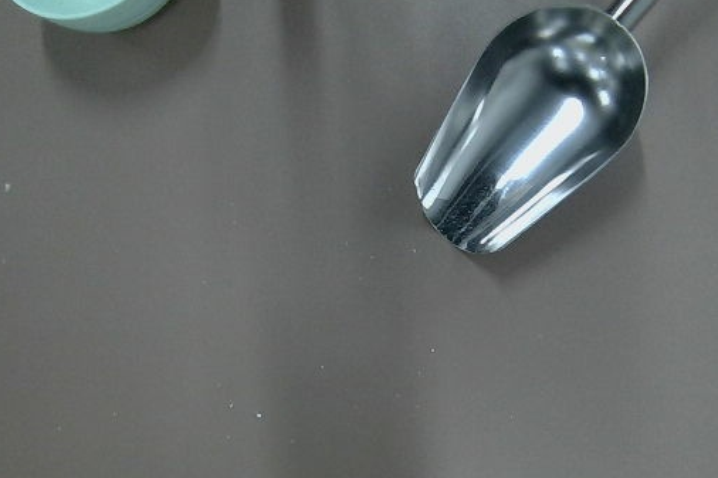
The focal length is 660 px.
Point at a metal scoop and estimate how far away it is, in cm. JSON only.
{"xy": [549, 104], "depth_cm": 38.4}
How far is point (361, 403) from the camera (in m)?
0.411
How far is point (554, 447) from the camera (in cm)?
39.0
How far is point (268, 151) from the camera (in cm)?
43.7
